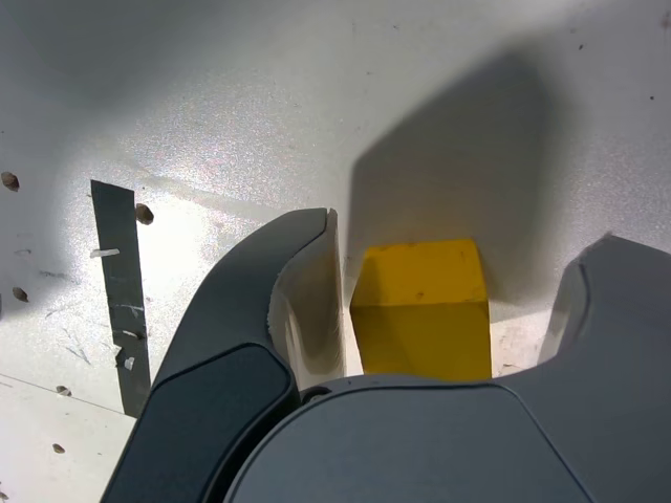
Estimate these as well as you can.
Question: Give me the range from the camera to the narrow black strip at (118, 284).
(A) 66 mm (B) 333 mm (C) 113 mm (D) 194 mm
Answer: D

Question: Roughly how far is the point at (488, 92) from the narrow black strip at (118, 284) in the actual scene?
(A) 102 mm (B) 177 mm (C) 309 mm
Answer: B

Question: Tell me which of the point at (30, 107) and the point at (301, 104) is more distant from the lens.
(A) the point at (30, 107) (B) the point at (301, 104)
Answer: A

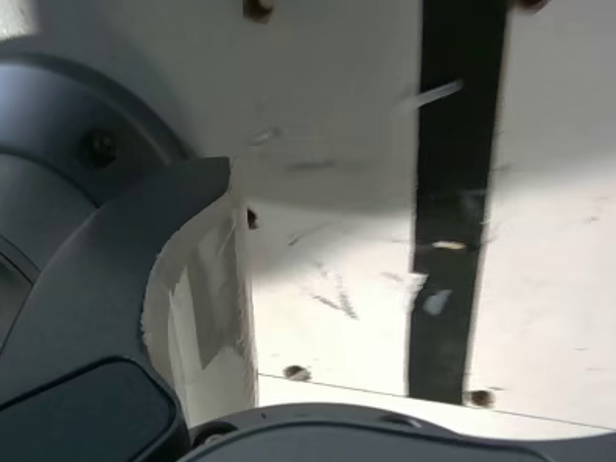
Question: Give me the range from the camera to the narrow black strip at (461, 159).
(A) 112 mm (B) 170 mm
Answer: B

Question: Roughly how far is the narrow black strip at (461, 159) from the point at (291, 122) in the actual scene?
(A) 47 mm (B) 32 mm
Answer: A

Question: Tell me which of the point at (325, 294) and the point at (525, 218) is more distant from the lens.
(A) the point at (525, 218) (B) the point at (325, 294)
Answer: B

